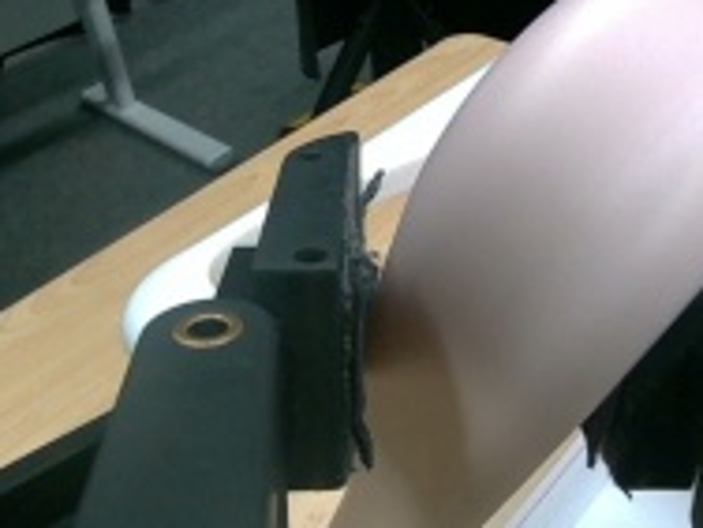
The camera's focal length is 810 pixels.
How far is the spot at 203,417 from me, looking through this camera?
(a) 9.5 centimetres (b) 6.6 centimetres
(b) 6.6 centimetres
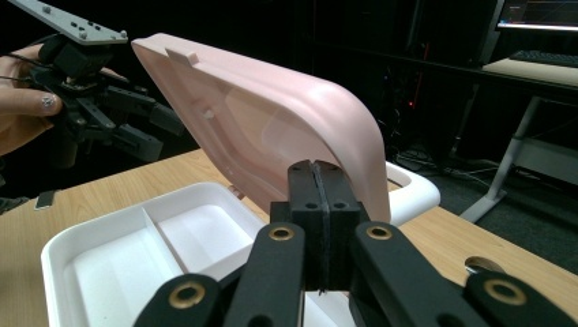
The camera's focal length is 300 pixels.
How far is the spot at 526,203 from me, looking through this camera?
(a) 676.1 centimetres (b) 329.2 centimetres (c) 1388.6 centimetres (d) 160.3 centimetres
(d) 160.3 centimetres
